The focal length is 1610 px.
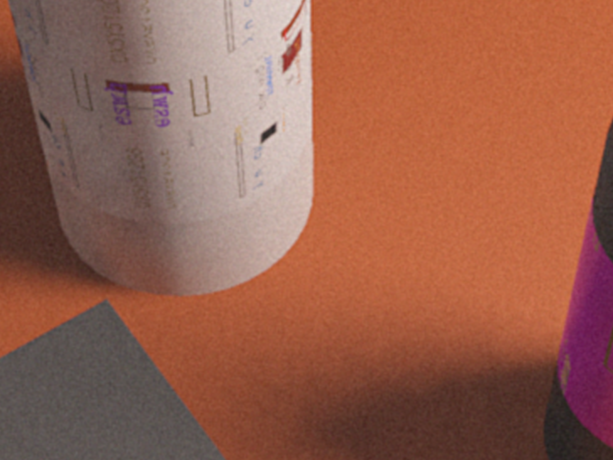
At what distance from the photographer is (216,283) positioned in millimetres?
529

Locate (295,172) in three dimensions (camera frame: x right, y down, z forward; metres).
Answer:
(-0.004, -0.018, 0.517)

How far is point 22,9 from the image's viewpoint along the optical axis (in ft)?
1.467

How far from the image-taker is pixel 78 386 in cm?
44.6

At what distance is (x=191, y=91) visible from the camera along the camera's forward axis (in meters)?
0.452

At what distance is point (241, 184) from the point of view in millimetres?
493

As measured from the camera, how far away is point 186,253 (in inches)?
20.18

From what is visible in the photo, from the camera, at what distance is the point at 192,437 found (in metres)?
0.436

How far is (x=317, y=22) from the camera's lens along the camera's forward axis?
60.3 centimetres

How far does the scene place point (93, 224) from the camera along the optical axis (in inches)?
20.22
